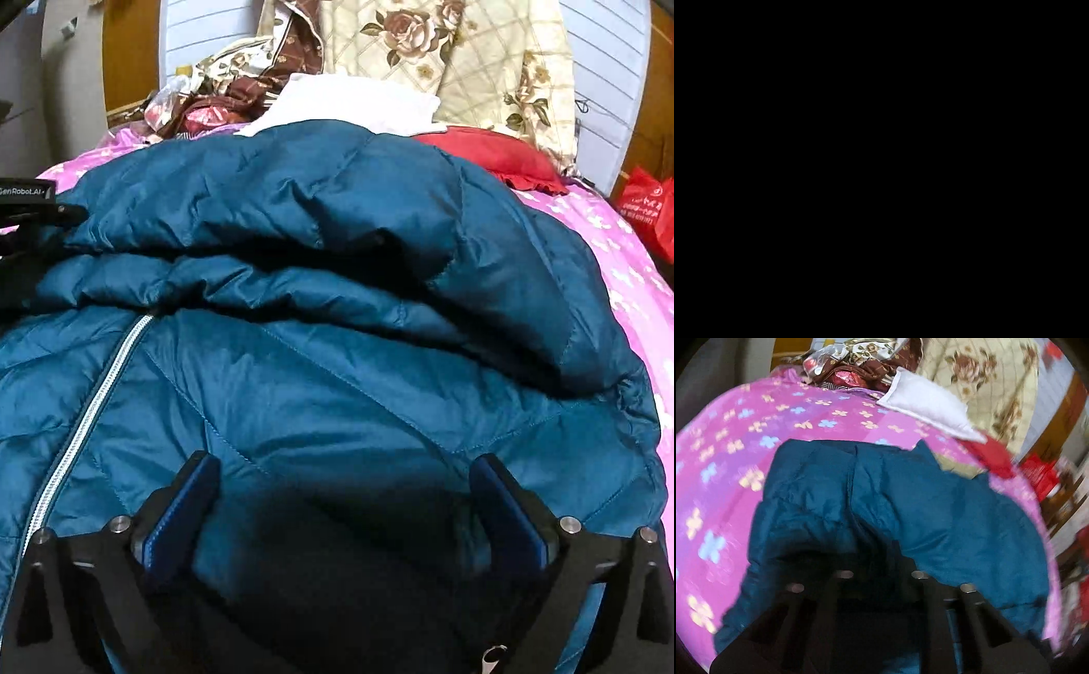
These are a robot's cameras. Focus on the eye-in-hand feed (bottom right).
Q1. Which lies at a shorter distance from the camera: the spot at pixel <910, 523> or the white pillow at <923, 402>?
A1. spot at pixel <910, 523>

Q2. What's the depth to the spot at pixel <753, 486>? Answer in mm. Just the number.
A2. 153

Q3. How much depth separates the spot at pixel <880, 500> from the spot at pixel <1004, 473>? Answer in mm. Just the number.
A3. 366

